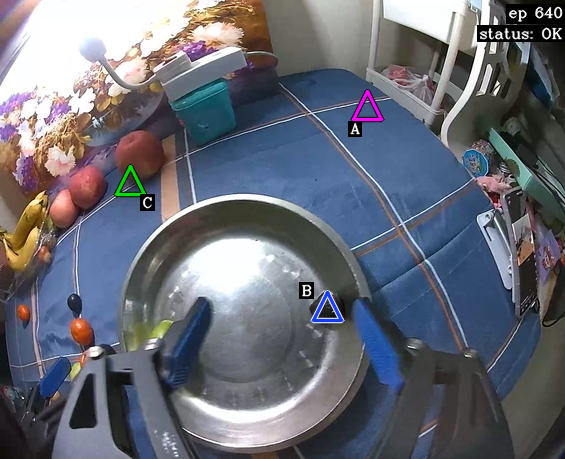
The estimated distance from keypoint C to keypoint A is 0.410 m.
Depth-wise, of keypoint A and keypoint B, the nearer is keypoint B.
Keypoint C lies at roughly 0.262 m from the camera.
